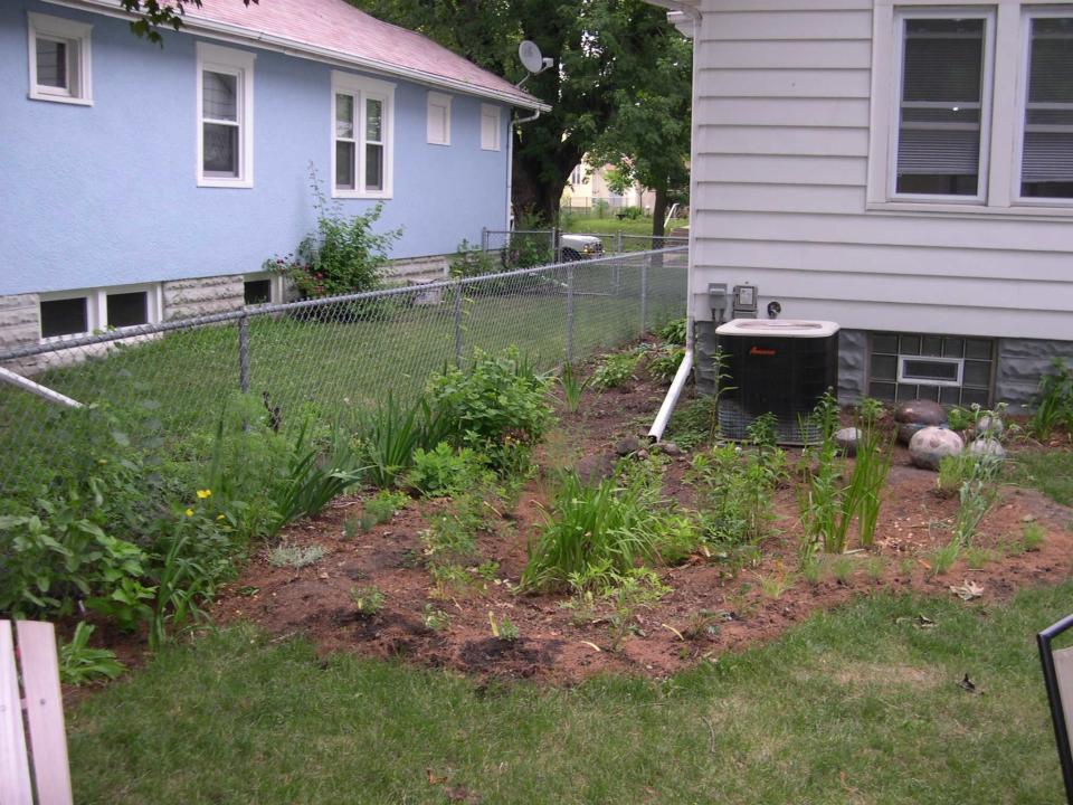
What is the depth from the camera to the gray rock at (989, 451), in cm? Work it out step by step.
Edges: (968, 446), (1006, 453)
Actual size parallel to the image plane ≈ 21.6 cm
Apparent size = √((1006 − 968)² + (453 − 446)²) = 39 px
Focal length ≈ 1160 px
Distance from the camera = focal length × actual size / apparent size = 1160 × 21.6 / 39 = 642.5 cm
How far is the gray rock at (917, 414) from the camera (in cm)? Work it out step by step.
Edges: (894, 413), (946, 413)
Actual size parallel to the image plane ≈ 34.7 cm
Apparent size = 946 − 894 = 52 px
Distance from the camera = focal length × actual size / apparent size = 1160 × 34.7 / 52 = 774.1 cm
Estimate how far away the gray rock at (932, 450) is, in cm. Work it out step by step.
Edges: (907, 448), (964, 448)
Actual size parallel to the image plane ≈ 34.1 cm
Apparent size = 964 − 907 = 57 px
Distance from the camera = focal length × actual size / apparent size = 1160 × 34.1 / 57 = 694.0 cm
